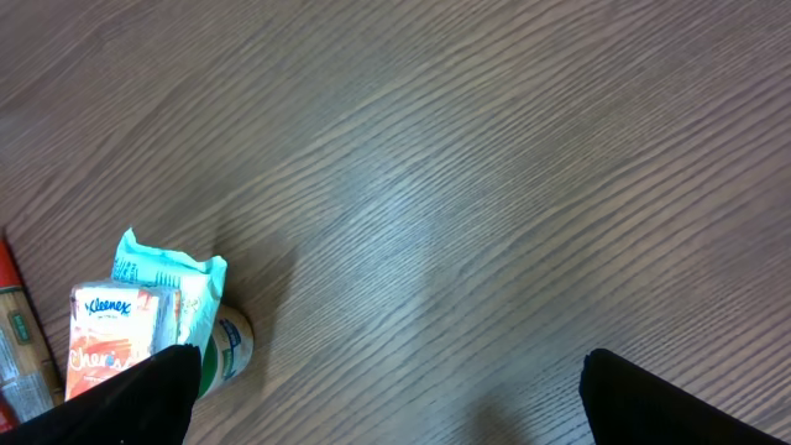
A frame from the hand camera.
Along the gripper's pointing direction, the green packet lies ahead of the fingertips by 144 millimeters.
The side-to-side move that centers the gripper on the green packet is 152 millimeters to the left.
